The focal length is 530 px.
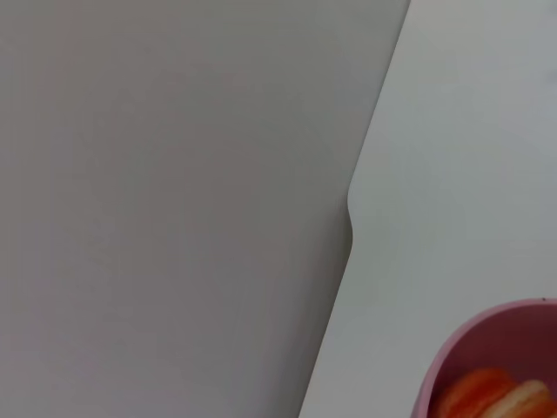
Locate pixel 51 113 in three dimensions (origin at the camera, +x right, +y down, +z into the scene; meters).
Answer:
(-0.123, -0.054, 0.299)

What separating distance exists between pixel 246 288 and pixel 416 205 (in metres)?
0.144

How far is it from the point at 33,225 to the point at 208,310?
0.132m

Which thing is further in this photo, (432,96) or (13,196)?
(432,96)

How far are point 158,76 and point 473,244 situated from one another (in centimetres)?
23.6

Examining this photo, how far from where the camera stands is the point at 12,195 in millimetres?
288

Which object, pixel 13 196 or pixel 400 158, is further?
pixel 400 158

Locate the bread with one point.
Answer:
(496, 396)

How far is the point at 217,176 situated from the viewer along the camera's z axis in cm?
37.1

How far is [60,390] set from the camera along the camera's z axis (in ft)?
1.004

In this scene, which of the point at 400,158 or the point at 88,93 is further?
the point at 400,158

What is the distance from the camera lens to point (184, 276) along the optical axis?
0.358 meters

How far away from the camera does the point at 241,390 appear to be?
0.398 meters

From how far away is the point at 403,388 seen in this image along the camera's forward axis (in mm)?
356

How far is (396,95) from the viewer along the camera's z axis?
0.470m

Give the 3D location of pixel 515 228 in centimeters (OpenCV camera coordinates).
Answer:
(15.7, 1.1, 34.7)

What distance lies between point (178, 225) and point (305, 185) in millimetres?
123

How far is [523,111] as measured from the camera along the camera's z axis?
377mm
